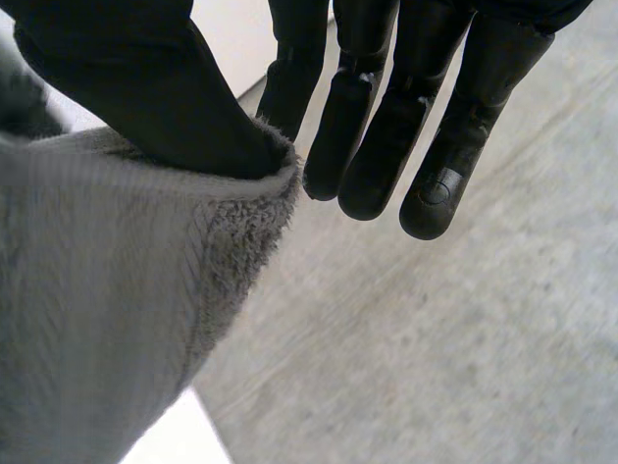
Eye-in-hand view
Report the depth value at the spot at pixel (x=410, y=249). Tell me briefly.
The spot at pixel (x=410, y=249) sits 0.688 metres from the camera.

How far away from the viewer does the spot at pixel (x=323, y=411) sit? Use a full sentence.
From where the picture was taken, the spot at pixel (x=323, y=411) is about 0.633 metres away.

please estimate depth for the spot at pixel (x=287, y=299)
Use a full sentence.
Looking through the camera, the spot at pixel (x=287, y=299) is about 0.725 metres away.

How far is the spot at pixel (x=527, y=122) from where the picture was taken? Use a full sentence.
The spot at pixel (x=527, y=122) appears at a camera distance of 0.708 metres.

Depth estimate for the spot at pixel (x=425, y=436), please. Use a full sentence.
The range from the camera to the spot at pixel (x=425, y=436) is 0.576 metres.

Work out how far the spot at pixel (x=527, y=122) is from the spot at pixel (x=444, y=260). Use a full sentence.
The distance separating the spot at pixel (x=527, y=122) and the spot at pixel (x=444, y=260) is roughly 0.307 metres.

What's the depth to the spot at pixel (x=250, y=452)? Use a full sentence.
From where the picture was taken, the spot at pixel (x=250, y=452) is about 0.645 metres away.

